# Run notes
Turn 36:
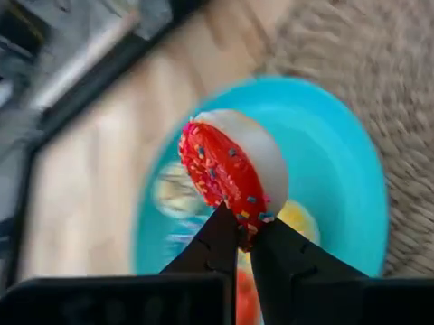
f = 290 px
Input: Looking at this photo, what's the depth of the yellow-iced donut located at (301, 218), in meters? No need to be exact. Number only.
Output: 0.16
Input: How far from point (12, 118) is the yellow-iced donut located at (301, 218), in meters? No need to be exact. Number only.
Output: 3.88
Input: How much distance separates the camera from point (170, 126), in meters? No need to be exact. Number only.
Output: 0.32
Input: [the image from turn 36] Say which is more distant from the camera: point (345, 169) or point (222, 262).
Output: point (345, 169)
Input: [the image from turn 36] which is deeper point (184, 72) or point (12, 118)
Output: point (12, 118)
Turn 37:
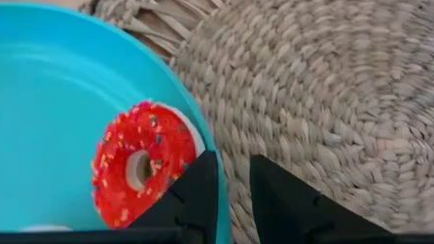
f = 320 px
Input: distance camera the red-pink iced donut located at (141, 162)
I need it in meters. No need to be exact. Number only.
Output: 0.12
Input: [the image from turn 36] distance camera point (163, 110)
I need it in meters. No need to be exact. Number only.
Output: 0.34
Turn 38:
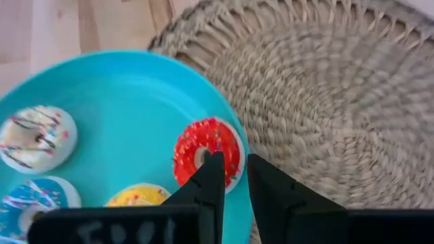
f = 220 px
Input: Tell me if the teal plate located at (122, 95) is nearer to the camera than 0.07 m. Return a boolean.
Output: false
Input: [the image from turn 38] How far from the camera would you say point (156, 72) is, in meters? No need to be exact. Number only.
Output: 0.17
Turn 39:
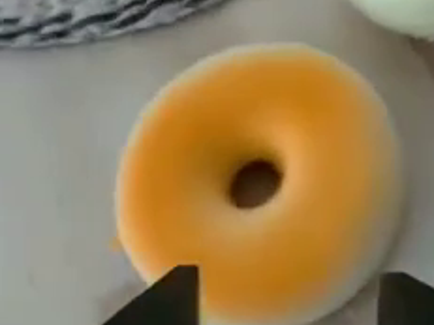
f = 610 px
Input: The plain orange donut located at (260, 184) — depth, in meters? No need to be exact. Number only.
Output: 0.18
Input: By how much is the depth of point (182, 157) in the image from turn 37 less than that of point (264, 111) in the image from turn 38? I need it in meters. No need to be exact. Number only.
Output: 0.07
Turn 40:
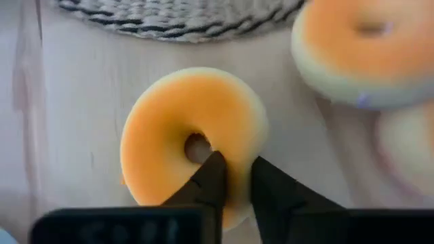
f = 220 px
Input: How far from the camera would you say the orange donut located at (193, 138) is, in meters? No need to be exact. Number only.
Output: 0.13
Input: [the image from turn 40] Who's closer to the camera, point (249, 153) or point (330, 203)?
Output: point (330, 203)
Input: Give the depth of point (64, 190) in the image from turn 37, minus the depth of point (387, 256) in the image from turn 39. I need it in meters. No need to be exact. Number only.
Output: -0.04
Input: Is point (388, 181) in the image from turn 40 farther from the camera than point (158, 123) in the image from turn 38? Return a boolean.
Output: false
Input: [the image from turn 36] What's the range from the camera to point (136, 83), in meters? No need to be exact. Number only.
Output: 0.41
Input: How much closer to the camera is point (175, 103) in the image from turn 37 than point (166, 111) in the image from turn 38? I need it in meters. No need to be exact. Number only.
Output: 0.03
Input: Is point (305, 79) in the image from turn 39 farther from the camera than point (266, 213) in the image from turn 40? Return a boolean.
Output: true
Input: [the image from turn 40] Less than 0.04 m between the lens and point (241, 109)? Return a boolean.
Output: false
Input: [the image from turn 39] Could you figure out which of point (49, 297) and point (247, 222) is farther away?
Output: point (49, 297)
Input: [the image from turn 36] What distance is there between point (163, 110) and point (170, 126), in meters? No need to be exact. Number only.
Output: 0.03
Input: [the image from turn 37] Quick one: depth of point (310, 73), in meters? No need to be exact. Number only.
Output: 0.18
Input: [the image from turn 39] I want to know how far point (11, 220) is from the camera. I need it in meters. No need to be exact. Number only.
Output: 0.22
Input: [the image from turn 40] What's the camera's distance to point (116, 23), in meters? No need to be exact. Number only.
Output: 0.16
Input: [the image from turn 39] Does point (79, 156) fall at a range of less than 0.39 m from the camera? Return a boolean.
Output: true
